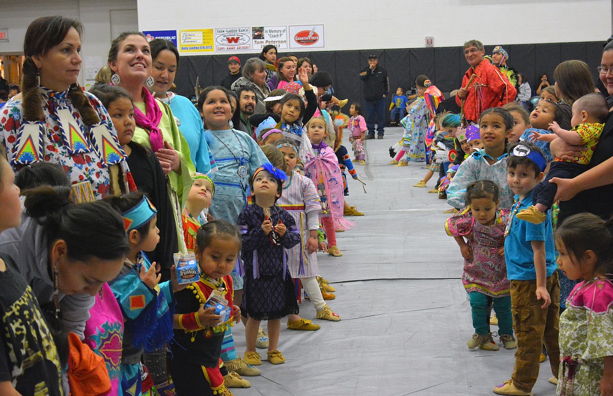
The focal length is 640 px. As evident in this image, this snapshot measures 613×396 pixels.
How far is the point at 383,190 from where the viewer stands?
9.08 metres

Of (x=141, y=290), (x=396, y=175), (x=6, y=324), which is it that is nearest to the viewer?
(x=6, y=324)

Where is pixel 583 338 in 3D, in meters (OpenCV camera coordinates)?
(0.94, 0.48, 2.19)

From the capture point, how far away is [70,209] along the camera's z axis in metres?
1.58

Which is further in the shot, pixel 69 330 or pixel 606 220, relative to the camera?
pixel 606 220

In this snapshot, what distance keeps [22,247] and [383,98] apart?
49.2 ft

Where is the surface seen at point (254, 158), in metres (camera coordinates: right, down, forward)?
(-0.30, -0.23, 3.79)

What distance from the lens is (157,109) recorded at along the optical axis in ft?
9.20

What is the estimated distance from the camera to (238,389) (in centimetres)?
315

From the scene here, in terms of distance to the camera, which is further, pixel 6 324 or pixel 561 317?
pixel 561 317

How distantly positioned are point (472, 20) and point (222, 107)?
1495cm

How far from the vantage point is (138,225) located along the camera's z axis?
2.11 m

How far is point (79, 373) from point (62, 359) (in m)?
0.17

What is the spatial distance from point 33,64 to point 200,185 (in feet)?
3.55

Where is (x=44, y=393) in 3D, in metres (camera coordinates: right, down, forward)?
(-0.56, 0.42, 1.36)

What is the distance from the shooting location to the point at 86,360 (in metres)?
1.65

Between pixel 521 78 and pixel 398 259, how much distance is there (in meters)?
11.9

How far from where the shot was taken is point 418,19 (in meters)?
17.3

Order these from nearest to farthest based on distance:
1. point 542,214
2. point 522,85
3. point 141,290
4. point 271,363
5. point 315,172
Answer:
point 141,290
point 542,214
point 271,363
point 315,172
point 522,85

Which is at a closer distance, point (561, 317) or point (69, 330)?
point (69, 330)

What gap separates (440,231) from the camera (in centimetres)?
649

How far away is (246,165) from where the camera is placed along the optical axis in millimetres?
3748

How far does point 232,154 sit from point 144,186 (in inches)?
49.7
